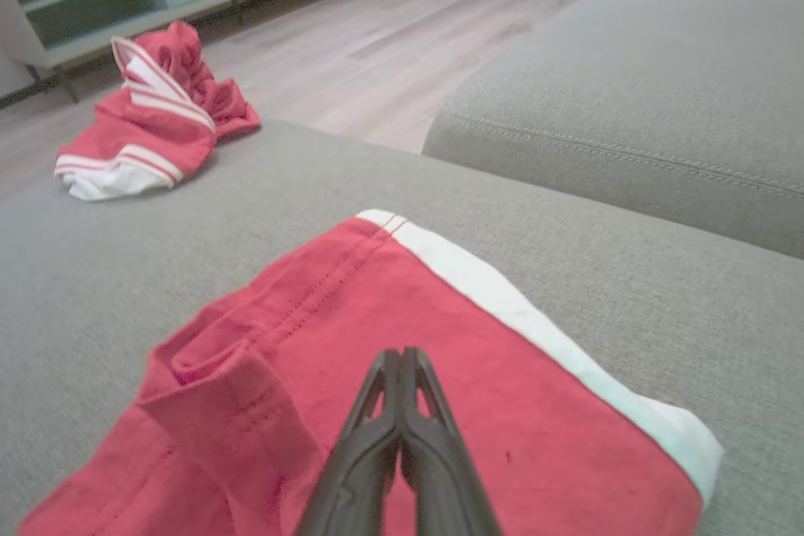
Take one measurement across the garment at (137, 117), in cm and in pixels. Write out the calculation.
True size ≈ 16.7 cm
Opposite edges: (57, 176), (207, 67)
Size in the image = √((207 − 57)² + (176 − 67)²) = 185 px
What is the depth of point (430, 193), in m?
0.31
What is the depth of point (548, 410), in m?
0.13
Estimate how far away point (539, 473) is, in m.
0.13
